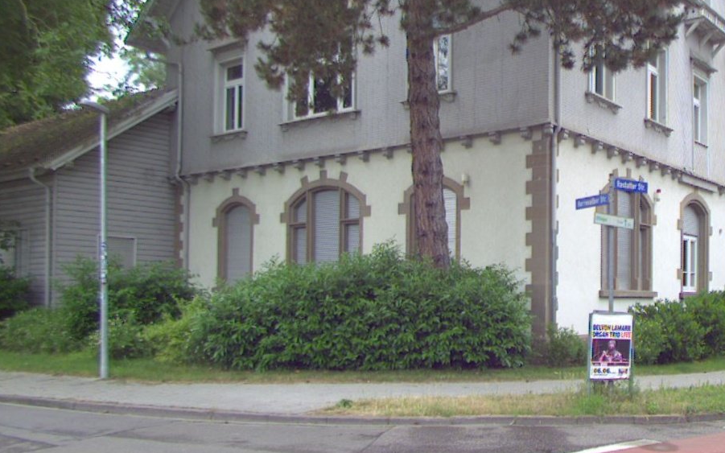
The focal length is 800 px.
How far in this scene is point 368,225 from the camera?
19.5 m

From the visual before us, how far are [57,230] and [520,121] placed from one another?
1315 centimetres

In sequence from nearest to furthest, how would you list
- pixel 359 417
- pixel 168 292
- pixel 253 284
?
pixel 359 417
pixel 253 284
pixel 168 292

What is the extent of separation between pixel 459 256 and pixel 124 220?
11094mm

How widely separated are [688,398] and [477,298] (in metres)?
4.33

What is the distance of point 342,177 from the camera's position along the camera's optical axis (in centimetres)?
2018

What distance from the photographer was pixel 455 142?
1778cm

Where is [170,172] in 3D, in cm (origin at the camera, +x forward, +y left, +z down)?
(2511, 558, -150)

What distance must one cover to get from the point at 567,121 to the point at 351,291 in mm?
5981

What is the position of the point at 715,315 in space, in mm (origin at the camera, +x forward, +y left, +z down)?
(16430, -7691, 1848)

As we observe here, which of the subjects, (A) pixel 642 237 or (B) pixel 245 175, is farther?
(B) pixel 245 175

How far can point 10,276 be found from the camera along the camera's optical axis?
917 inches

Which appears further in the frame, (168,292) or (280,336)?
(168,292)

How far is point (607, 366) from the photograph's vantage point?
407 inches

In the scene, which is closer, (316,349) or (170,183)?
(316,349)

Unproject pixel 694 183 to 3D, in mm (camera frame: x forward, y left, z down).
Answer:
(21674, -9408, -1230)

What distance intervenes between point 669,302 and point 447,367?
7.10 meters

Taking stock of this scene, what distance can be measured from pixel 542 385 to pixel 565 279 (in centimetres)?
453

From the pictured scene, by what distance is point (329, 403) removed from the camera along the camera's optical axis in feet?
35.2

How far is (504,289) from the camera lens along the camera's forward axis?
14.2 metres

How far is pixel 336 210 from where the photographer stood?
67.4 ft

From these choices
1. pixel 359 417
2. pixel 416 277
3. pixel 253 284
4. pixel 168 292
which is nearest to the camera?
pixel 359 417

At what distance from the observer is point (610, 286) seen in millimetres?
18069
